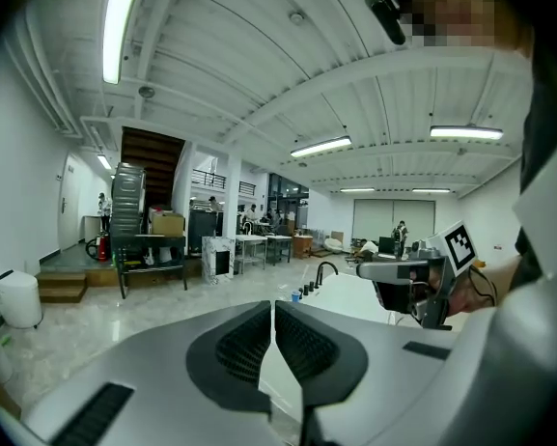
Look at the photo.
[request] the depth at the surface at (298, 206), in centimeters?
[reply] That's 589.2 centimeters.
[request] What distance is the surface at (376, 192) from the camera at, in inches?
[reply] Around 213.8 inches.
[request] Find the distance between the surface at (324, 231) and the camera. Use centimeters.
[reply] The depth is 623.1 centimeters.
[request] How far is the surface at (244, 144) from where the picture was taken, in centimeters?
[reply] Estimated at 313.6 centimeters.
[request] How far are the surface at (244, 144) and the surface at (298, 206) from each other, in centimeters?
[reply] My estimate is 339.1 centimeters.
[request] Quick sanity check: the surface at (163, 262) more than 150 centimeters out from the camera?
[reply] Yes.
